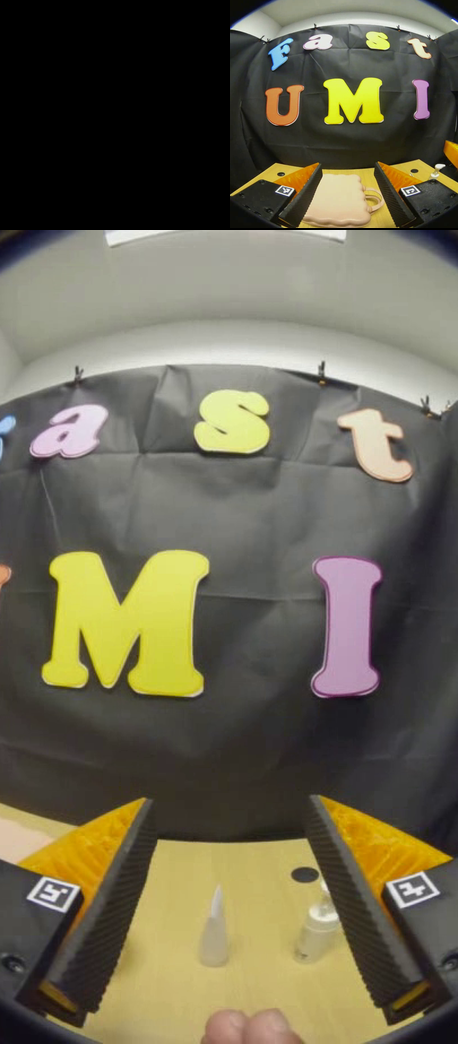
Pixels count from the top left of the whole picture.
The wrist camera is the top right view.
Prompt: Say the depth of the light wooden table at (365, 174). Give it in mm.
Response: Approx. 510 millimeters

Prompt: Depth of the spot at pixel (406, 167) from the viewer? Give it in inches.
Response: Approx. 20.1 inches

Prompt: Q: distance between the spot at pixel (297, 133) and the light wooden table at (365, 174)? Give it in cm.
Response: Approx. 49.2 centimeters

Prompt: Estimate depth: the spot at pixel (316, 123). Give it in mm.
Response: Approx. 613 millimeters

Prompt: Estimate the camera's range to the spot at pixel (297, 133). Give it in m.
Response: Approx. 0.614 meters

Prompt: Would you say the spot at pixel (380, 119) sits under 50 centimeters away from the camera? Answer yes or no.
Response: No

